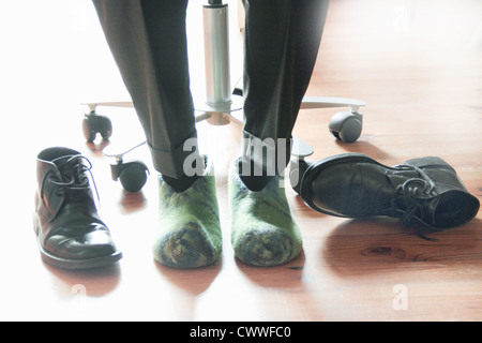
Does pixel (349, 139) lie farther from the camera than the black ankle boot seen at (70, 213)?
yep
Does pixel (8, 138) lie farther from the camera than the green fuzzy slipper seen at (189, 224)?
yep
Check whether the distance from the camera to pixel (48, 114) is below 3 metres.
yep
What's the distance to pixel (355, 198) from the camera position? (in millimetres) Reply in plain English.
From the lens, pixel (355, 198) is about 1543 millimetres away.
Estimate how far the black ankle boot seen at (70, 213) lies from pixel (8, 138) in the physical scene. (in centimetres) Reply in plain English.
Taking depth into account, pixel (8, 138) and the black ankle boot seen at (70, 213) are 47.6 centimetres apart.
